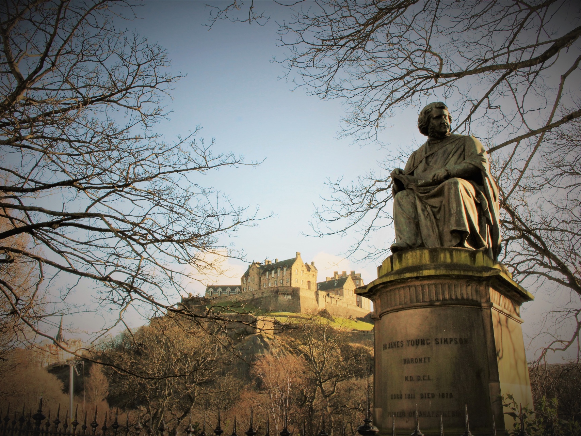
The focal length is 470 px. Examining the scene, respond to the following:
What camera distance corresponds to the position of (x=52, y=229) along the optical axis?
7.16 metres

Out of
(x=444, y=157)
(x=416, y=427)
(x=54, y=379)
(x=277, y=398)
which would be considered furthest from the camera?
(x=54, y=379)

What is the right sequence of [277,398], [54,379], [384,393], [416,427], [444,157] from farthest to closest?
[54,379] > [277,398] > [444,157] > [384,393] > [416,427]

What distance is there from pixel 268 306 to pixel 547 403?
7517 centimetres

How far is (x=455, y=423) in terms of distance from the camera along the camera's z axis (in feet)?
12.3

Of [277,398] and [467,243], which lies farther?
[277,398]

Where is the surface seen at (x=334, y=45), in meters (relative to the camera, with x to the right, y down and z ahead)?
(0.65, -2.54, 6.97)

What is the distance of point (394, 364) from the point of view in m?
4.26

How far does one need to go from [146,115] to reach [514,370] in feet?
21.1

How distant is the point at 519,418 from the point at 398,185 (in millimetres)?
2527

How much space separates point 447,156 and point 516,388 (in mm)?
2419

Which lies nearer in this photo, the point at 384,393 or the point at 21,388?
the point at 384,393

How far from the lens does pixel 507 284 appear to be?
439cm

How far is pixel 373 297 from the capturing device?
16.1ft

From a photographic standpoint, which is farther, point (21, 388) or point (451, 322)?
point (21, 388)

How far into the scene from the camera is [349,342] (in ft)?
193

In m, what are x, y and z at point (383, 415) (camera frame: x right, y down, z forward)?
(0.84, 1.78, 4.28)

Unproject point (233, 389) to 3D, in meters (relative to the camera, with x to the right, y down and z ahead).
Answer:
(-4.24, 12.75, 35.30)

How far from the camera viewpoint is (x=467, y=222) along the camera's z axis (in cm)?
453

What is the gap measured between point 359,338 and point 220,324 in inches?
2557

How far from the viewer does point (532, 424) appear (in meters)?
3.81

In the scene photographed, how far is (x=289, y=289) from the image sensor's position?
79.5 metres

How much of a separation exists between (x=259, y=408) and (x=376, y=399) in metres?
29.4
